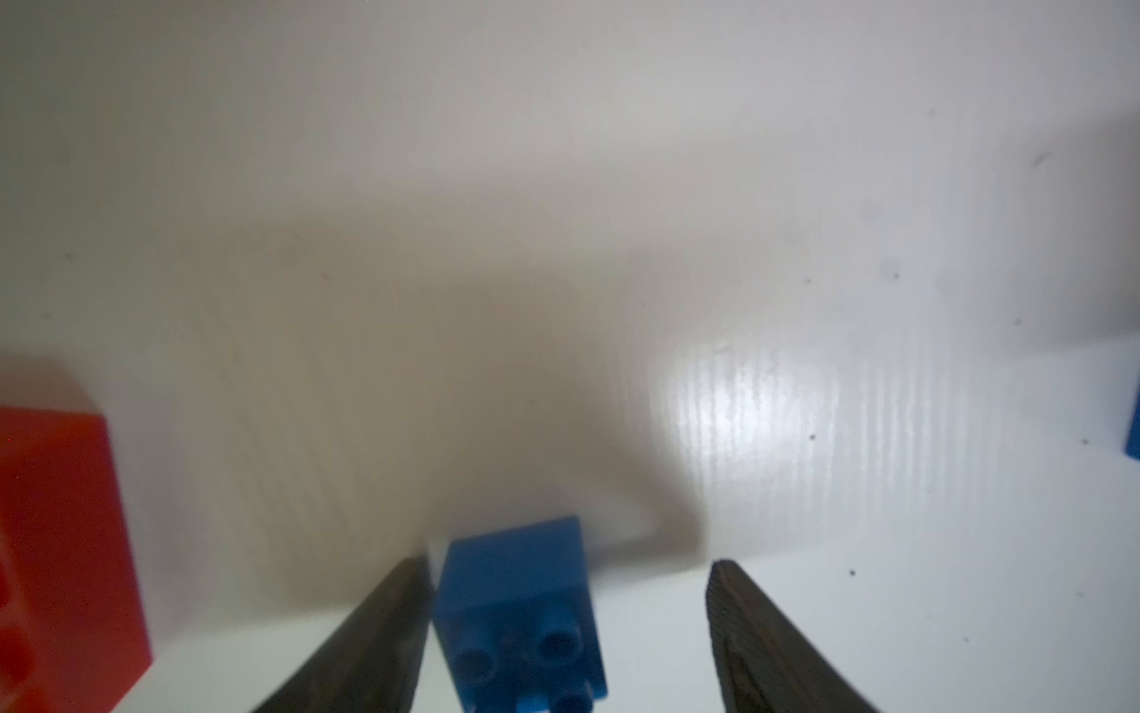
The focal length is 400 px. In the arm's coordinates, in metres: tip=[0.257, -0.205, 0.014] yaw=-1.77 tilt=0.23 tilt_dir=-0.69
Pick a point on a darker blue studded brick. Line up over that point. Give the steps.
Darker blue studded brick: at (512, 615)
Going straight down, the gripper lands at: (568, 579)
Offset right in the image ≈ -0.013 m
Offset up in the image ≈ 0.009 m (measured in the arm's xy plane; from this camera angle, the point appears below the landing spot)
Image right, in the arm's axes = (cos(yaw), sin(yaw)) = (cos(-1.77), sin(-1.77)) = (-0.198, -0.980)
Image up, in the arm's axes = (-sin(yaw), cos(yaw)) = (0.980, -0.198)
Move = offset right × image right + offset up × image up = -0.013 × (-0.198, -0.980) + 0.009 × (0.980, -0.198) = (0.011, 0.011) m
Goal = tip + move = (0.257, -0.205) + (0.011, 0.011) = (0.268, -0.194) m
Distance to move = √(0.011² + 0.011²) = 0.016 m
Lined up before moving (within 0.02 m)? 0.016 < 0.02, so yes
